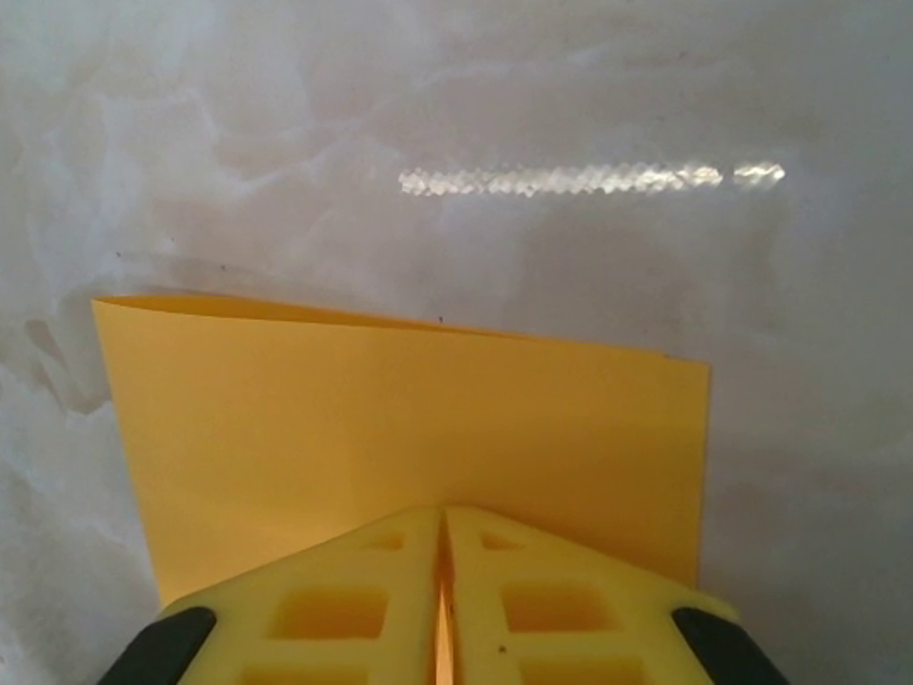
the paper located at (283, 427) from gripper fingertips ... 30 millimetres
